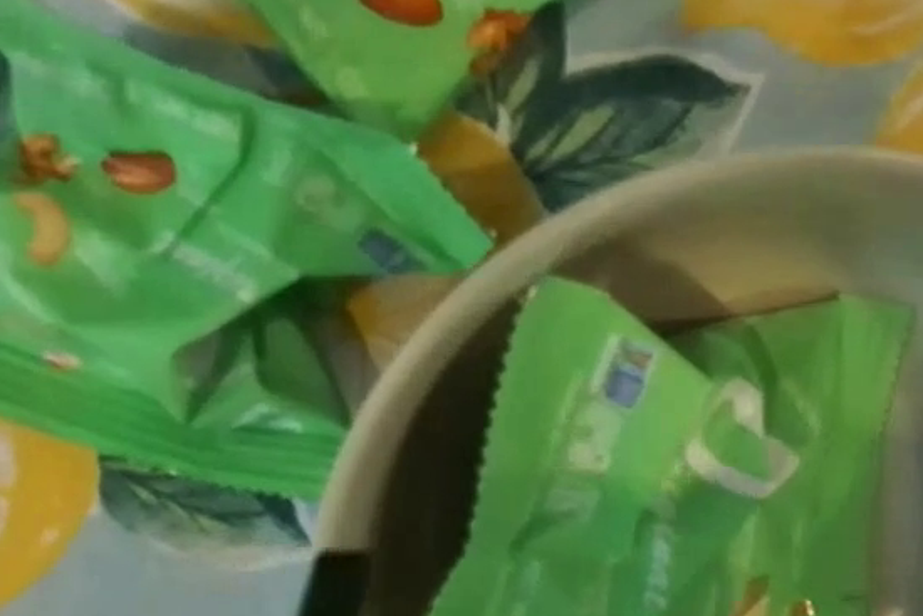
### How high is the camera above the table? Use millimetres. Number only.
237

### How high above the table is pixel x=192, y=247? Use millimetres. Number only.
36

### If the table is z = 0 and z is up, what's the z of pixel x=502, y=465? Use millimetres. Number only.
54

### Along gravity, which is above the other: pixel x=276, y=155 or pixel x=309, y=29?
pixel x=276, y=155

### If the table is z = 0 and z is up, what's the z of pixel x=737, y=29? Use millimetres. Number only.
0

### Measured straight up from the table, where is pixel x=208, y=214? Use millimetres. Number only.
36

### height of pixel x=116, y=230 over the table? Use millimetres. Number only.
30

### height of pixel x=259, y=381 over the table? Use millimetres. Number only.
27

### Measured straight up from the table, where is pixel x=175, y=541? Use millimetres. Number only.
0

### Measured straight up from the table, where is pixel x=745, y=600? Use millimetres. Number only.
32

